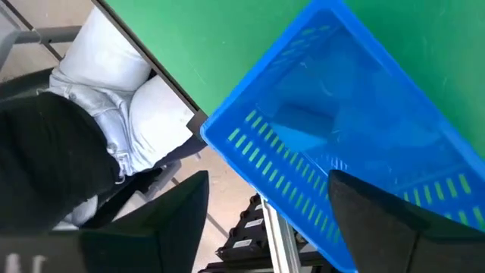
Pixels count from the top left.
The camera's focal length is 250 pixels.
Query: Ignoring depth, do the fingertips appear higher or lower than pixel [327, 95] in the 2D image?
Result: lower
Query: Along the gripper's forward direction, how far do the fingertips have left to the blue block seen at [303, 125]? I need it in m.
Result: 0.074 meters
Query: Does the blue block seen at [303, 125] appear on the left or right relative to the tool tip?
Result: right
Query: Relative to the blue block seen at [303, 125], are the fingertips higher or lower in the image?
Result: lower
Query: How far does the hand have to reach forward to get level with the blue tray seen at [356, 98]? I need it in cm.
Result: 6.4 centimeters
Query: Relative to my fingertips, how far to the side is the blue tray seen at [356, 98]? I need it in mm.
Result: right 64 millimeters
